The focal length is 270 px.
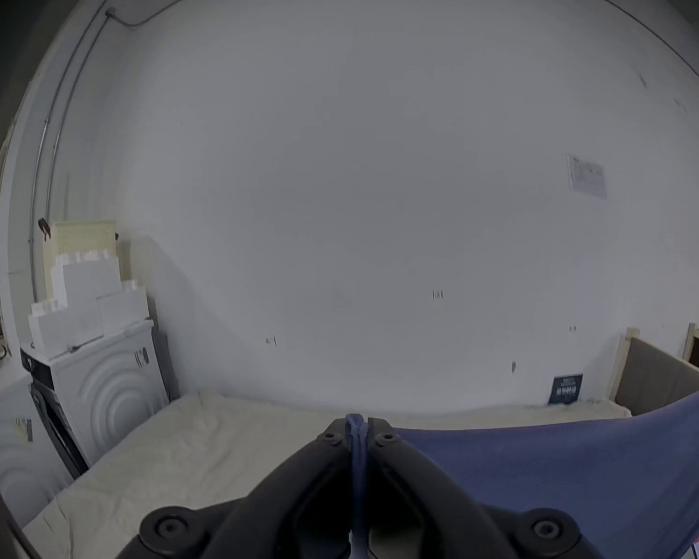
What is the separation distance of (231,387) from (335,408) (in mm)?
504

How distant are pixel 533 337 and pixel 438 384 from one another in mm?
429

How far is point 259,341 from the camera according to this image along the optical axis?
102.7 cm

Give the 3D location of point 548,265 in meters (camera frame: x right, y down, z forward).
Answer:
(0.747, -0.073, 0.813)

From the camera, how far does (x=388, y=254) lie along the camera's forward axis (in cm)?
90.8

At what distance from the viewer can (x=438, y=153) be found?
838 mm

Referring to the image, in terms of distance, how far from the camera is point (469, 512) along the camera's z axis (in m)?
0.042

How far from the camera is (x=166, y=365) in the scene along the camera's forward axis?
1.138 meters

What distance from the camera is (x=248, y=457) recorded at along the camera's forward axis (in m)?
0.650

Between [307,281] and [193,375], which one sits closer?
[307,281]

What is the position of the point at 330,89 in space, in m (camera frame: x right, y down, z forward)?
(-0.080, -0.742, 0.862)

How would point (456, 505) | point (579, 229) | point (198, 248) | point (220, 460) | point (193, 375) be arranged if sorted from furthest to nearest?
point (193, 375) → point (198, 248) → point (579, 229) → point (220, 460) → point (456, 505)

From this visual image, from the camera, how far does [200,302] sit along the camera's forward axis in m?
1.060

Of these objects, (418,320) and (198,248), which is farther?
(198,248)

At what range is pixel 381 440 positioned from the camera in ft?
0.271

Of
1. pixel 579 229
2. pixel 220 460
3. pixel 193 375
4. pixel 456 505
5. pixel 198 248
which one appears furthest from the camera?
pixel 193 375

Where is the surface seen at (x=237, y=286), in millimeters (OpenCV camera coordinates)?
(-455, 22, 1017)

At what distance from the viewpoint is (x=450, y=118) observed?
0.811 metres

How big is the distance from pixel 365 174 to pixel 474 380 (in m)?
0.872

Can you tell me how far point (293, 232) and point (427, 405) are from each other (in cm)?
84.3

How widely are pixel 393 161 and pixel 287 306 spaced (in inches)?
25.83

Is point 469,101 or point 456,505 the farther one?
point 469,101

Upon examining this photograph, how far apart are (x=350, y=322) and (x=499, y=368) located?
0.611 m
